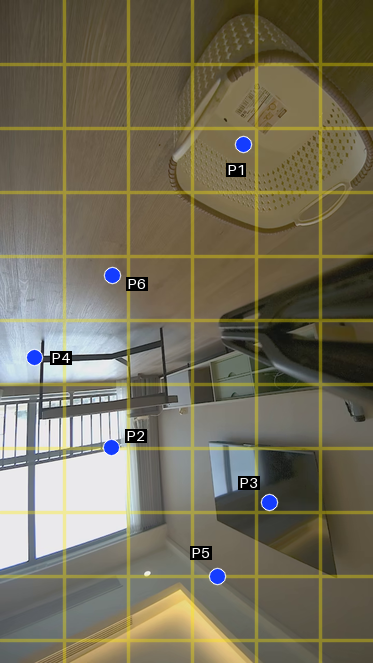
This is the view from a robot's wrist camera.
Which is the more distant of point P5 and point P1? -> point P5
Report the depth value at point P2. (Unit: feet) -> 11.5
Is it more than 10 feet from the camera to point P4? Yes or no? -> No
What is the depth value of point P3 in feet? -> 6.1
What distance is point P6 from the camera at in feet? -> 3.1
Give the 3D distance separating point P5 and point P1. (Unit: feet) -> 11.1
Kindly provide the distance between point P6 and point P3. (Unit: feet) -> 6.4
